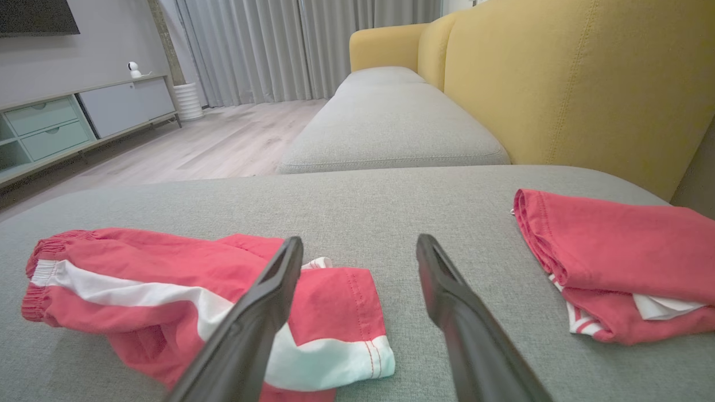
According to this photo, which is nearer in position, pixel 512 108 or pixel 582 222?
pixel 582 222

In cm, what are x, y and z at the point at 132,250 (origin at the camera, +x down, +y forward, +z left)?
(3.8, 20.8, 17.1)

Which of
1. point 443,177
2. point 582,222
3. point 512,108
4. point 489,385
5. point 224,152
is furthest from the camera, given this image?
point 224,152

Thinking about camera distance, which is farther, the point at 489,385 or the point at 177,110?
the point at 177,110

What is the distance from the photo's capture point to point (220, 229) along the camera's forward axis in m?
0.326

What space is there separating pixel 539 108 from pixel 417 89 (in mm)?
781

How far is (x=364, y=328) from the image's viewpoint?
0.189 meters

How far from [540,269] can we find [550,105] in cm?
44.2

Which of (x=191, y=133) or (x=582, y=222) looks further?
(x=191, y=133)

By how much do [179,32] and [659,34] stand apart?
14.082 ft

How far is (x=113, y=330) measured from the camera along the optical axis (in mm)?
159

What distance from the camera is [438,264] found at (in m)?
0.089

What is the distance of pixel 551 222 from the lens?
10.12 inches

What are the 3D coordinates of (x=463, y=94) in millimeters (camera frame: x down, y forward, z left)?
(-415, 1131, -412)

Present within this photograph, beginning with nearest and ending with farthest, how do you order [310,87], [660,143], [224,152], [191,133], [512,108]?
[660,143] → [512,108] → [224,152] → [191,133] → [310,87]

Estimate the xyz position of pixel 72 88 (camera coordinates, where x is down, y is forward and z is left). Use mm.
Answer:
(-878, 2137, 2210)

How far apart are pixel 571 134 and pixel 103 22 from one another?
3.488 meters

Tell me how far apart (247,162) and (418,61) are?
170.0cm

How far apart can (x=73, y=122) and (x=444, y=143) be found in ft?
8.008

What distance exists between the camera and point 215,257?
0.226 meters

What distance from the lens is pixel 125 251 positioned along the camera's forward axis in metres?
0.203

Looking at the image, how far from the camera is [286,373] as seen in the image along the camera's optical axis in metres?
0.151

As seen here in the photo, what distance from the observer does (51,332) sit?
220 mm
